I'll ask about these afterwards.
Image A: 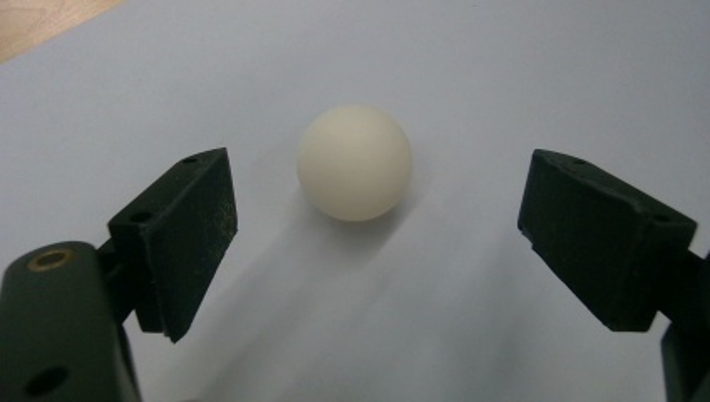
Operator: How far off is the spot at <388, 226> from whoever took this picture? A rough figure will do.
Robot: Approximately 14 centimeters.
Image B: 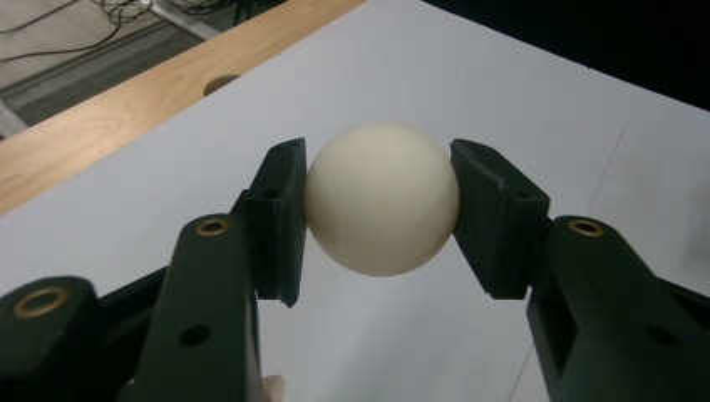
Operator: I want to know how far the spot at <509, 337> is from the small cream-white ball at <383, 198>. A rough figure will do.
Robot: Approximately 15 centimeters.
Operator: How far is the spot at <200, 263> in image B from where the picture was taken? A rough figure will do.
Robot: Approximately 7 centimeters.
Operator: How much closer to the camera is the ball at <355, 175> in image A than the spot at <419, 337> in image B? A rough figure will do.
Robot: 9 centimeters.
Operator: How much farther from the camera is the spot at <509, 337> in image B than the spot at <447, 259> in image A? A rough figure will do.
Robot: 7 centimeters.
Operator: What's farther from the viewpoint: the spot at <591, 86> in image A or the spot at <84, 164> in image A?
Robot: The spot at <591, 86> in image A.
